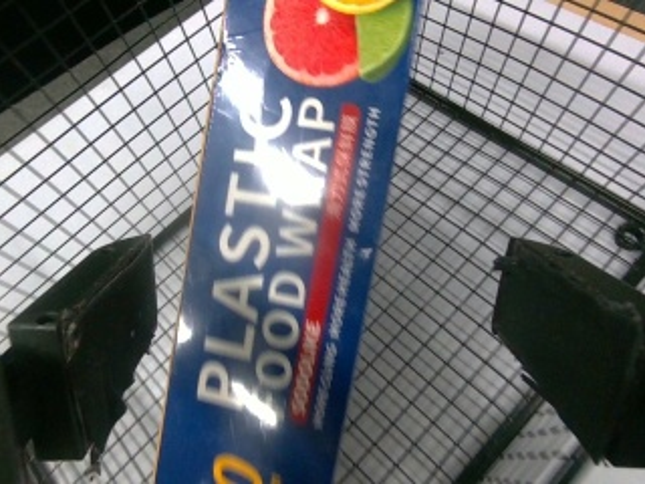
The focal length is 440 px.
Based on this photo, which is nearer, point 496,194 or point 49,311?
point 49,311

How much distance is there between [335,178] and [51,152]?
26.8 centimetres

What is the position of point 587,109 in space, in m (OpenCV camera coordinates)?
(0.153, -0.077, 0.269)

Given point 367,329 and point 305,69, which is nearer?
point 305,69

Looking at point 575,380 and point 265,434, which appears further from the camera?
point 265,434

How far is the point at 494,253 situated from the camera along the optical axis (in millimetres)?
242

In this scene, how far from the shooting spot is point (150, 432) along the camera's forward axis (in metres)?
0.214

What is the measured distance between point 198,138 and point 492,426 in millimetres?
238

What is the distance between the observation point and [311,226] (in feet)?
0.374

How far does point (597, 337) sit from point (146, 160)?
27.7 centimetres

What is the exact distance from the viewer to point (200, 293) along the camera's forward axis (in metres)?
0.116

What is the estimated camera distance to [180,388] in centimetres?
11.8

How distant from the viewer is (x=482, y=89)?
0.285 meters

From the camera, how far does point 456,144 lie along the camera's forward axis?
0.272 meters

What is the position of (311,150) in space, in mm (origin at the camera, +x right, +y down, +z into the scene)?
(-3, -24, 113)

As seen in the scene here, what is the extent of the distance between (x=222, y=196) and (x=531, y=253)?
0.240 ft

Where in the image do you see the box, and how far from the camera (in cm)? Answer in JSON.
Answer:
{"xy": [289, 251], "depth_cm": 11.5}

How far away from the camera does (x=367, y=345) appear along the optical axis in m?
0.226
